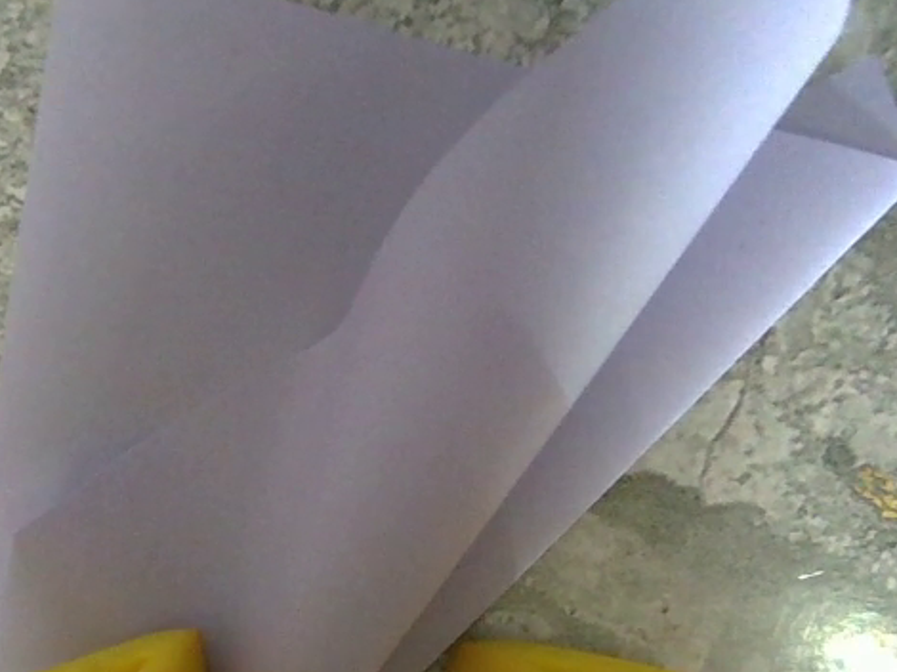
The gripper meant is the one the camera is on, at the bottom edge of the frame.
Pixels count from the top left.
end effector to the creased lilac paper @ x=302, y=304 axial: 6 millimetres
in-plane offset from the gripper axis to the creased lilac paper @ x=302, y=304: left by 5 millimetres, up by 45 millimetres
